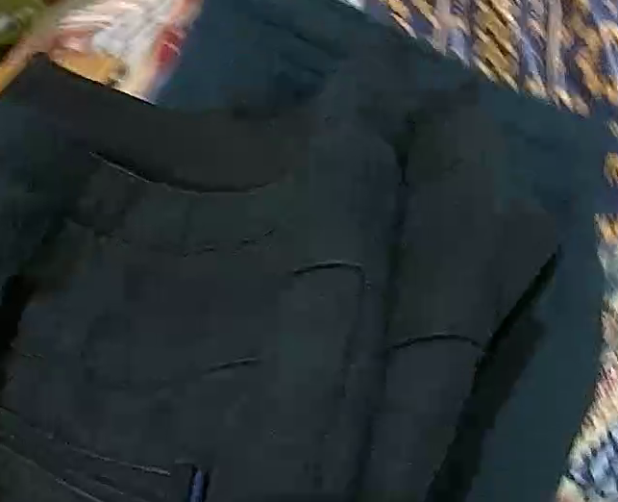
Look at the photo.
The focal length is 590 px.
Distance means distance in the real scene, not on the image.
### What is the direct line distance between point [460, 12] and point [140, 408]?
26 centimetres.

### Note to self: check how much farther point [282, 163] is from the camera than point [150, 461].
5 centimetres.

### Please tell me the depth of point [460, 12] as seen from the camera.
30 centimetres.

### Work out how far point [140, 408] is from the camera's viewpoint.
16 centimetres.

### In this photo, does point [27, 238] lie less than 40 centimetres from the point the shot was taken from? (Y/N)
Y.

### What's the depth to point [320, 259]?
17 centimetres.

### What is the direct line distance between point [150, 461] and point [320, 259]?
7 centimetres.

